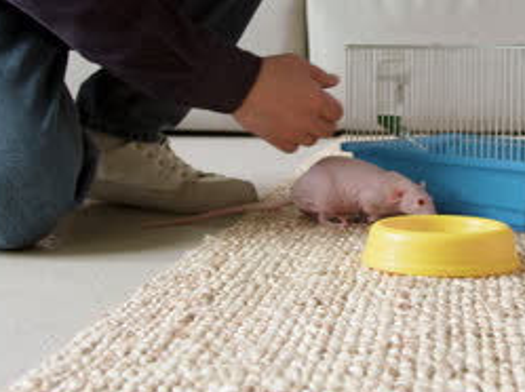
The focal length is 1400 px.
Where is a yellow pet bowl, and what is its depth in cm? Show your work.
Location: (441, 247)
Edges: (365, 245), (517, 253)
Span in the image = sqrt((517 - 365)^2 + (253 - 245)^2) = 152 px
Physical span: about 18.5 cm
Depth = focal length * physical span / span in the image = 1400 * 18.5 / 152 = 170.4 cm
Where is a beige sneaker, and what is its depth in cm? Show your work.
Location: (161, 178)
Edges: (98, 165), (256, 201)
Span in the image = sqrt((256 - 98)^2 + (201 - 165)^2) = 162 px
Physical span: about 24.6 cm
Depth = focal length * physical span / span in the image = 1400 * 24.6 / 162 = 212.6 cm
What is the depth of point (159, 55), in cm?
174.3
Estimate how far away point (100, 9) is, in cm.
170.6
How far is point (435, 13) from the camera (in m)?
3.351
